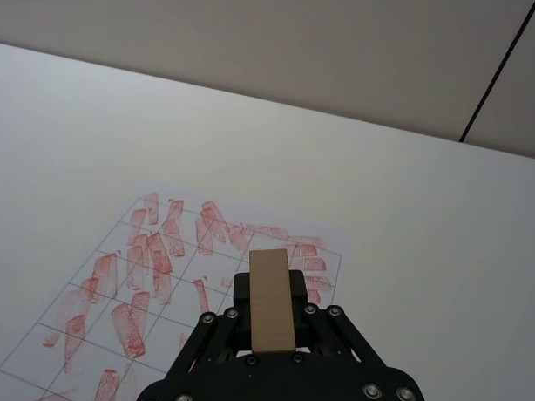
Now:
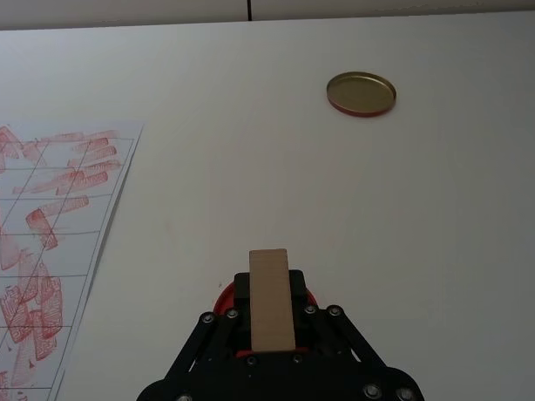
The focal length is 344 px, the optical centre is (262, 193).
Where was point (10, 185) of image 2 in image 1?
[218, 273]
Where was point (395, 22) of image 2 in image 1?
out of view
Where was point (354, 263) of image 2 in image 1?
out of view
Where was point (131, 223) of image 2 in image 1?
hidden
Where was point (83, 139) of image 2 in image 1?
[289, 239]
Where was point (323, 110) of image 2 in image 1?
out of view
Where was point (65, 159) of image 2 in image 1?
hidden
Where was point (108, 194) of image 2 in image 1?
hidden
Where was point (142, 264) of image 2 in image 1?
out of view
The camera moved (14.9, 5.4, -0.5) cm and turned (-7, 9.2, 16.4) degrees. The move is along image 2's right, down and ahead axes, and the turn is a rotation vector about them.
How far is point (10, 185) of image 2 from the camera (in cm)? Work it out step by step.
Match in image 1: (218, 273)
Lens distortion: small
Without the rotation = (218, 273) rotated by (7, -9.2, -16.4) degrees = (182, 249)
Parallax in x = 182 - 10 = 172 px
Pixels from centre = 182 - 262 = -80 px
Depth = (focal length × move right - pixels from centre × move ahead) / parallax = (344 × 14.9 - (-80) × (-0.5)) / 172 = (5125.6 - 40) / 172 = 5085.6 / 172 = 29.6 cm
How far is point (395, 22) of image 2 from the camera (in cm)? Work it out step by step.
Match in image 1: out of view, so can't triangulate
Estimated depth ≈ 42.9 cm
